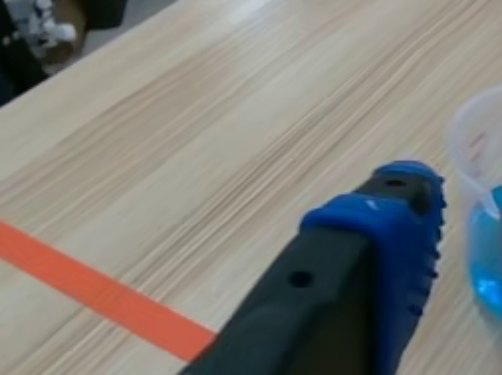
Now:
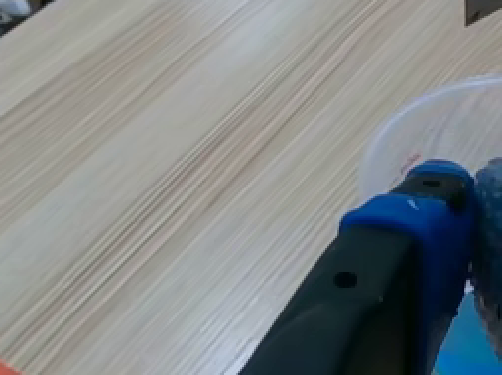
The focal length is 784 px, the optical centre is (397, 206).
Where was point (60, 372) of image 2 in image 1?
[181, 296]
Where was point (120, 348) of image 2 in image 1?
[229, 282]
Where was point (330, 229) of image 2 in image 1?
hidden
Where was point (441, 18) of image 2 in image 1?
[488, 46]
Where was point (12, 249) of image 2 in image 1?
[134, 206]
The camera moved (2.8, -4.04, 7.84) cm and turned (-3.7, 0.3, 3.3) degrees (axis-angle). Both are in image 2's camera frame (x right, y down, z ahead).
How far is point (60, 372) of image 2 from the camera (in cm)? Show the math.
Same point in image 1: (181, 296)
Lens distortion: small
Corrected for the turn = (181, 296) rotated by (3.7, -0.3, -3.3) degrees = (182, 257)
Shift in x = 182 - 60 = 122 px
Pixels from centre = 182 - 397 = -215 px
Depth = (focal length × move right - pixels from centre × move ahead) / shift = (784 × 2.8 - (-215) × 7.84) / 122 = (2195.2 - (-1685.6)) / 122 = 3880.8 / 122 = 31.8 cm
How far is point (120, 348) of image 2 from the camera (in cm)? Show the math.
Same point in image 1: (229, 282)
Lens distortion: small
Corrected for the turn = (229, 282) rotated by (3.7, -0.3, -3.3) degrees = (229, 241)
Shift in x = 229 - 120 = 109 px
Pixels from centre = 229 - 397 = -168 px
Depth = (focal length × move right - pixels from centre × move ahead) / shift = (784 × 2.8 - (-168) × 7.84) / 109 = (2195.2 - (-1317.12)) / 109 = 3512.32 / 109 = 32.2 cm
